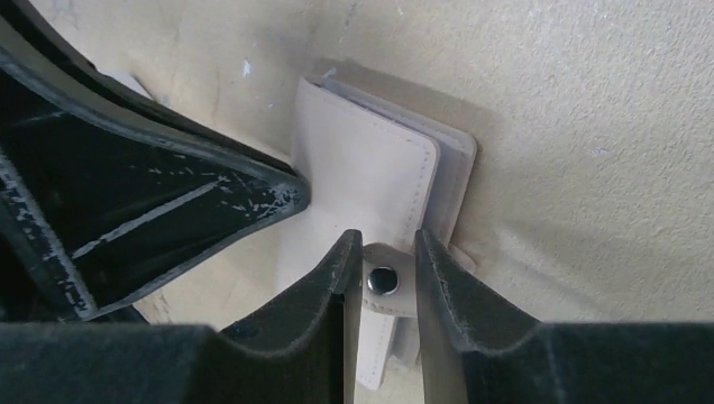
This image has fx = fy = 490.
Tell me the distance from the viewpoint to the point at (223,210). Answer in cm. The depth is 17.5 cm.
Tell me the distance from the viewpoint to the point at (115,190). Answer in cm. The depth is 15.6 cm.
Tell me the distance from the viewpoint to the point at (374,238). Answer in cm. The depth is 17.2 cm.
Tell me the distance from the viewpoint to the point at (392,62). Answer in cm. The depth is 17.4 cm.
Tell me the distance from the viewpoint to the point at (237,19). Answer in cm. The depth is 22.7 cm.
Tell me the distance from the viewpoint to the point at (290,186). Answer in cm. The depth is 18.2 cm.
